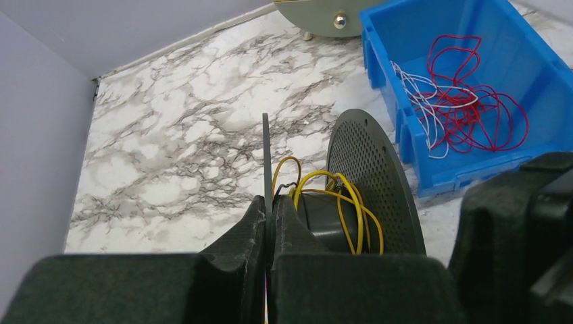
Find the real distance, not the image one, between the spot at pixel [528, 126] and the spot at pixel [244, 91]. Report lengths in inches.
Estimated: 16.6 inches.

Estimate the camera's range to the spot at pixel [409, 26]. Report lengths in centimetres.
That's 40.4 centimetres.

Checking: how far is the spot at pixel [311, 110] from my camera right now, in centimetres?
It's about 47.7 centimetres away.

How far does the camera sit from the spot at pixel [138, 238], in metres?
The spot at pixel [138, 238] sits about 0.468 metres away.

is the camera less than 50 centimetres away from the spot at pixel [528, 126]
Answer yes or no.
yes

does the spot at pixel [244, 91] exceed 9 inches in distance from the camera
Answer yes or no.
yes

